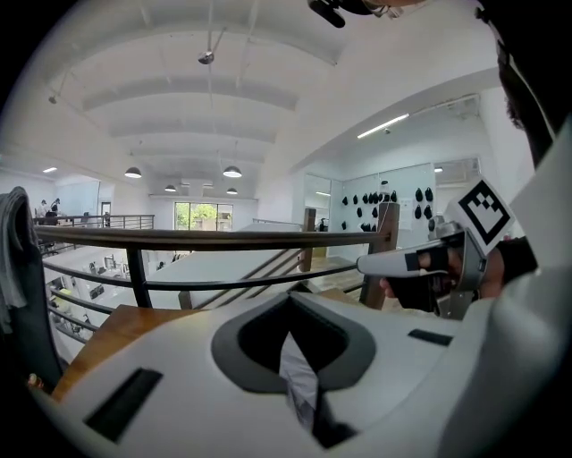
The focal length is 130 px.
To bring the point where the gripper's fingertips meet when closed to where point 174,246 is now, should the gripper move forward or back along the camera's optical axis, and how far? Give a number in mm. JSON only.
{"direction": "forward", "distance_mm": 354}

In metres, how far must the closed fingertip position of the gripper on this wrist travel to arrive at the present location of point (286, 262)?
2.325

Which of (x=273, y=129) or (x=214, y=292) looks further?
(x=273, y=129)

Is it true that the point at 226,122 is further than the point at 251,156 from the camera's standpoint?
No

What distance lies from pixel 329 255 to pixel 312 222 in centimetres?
228.6

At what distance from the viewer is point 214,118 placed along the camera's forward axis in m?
2.735

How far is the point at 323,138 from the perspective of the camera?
6.470ft

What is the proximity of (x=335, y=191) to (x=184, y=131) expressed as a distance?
5107 mm

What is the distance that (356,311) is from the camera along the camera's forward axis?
0.067 m

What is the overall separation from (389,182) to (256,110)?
3.780 metres

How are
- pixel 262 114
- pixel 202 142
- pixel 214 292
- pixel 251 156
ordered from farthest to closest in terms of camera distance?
pixel 251 156
pixel 202 142
pixel 262 114
pixel 214 292

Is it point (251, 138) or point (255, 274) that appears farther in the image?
point (251, 138)

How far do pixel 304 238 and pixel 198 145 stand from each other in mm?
5096

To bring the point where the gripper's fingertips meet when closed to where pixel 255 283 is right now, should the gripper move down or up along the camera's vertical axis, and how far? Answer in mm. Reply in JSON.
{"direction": "down", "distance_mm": 212}

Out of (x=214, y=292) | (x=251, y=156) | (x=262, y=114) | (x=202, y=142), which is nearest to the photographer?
(x=214, y=292)

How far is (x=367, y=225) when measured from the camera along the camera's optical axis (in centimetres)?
340.7

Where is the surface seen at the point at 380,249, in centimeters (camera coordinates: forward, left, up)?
(103.5, -82.2, -18.0)

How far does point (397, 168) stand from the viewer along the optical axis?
2.501 metres

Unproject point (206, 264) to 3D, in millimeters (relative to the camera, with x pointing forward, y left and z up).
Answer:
(1954, 1281, -578)

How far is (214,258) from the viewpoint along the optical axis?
201.8cm

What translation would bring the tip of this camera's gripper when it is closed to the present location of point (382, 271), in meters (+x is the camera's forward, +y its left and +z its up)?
(0.016, -0.097, 0.006)

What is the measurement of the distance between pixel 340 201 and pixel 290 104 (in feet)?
10.558

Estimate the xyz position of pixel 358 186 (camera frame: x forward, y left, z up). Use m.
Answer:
(3.668, -2.174, 1.265)

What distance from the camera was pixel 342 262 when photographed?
12.212 ft

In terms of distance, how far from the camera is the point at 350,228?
3975mm

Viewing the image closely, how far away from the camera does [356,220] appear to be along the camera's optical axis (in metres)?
3.777
